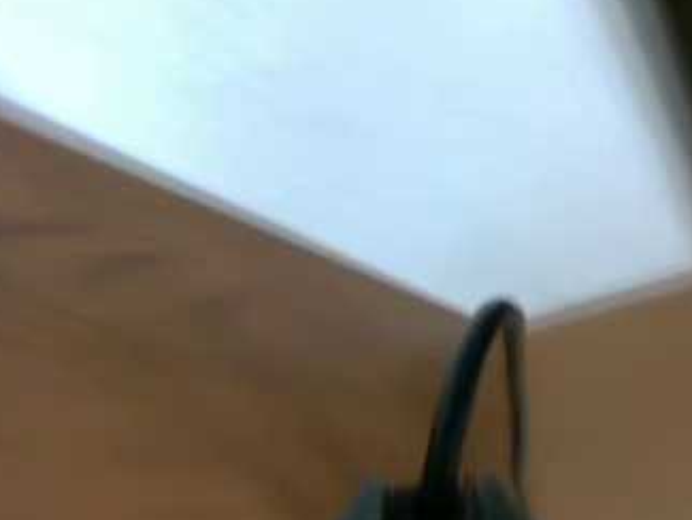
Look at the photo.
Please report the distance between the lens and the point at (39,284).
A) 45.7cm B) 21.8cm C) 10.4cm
A
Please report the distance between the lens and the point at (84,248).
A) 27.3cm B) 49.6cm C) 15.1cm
B
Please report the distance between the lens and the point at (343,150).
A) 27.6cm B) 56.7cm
B
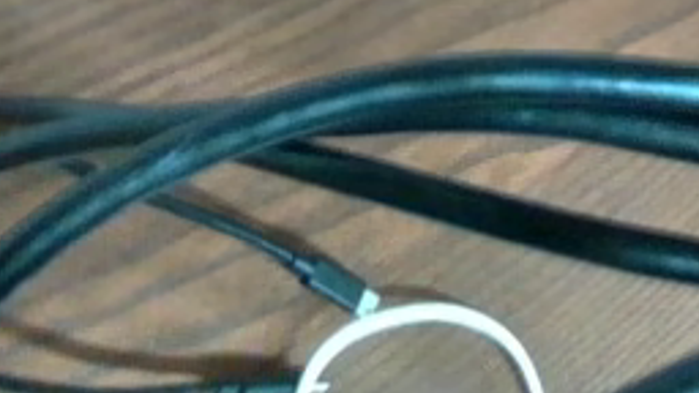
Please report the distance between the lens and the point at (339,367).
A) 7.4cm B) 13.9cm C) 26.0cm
C
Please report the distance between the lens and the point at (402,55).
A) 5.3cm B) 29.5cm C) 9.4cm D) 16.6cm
B
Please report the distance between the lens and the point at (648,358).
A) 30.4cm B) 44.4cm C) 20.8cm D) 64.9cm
A
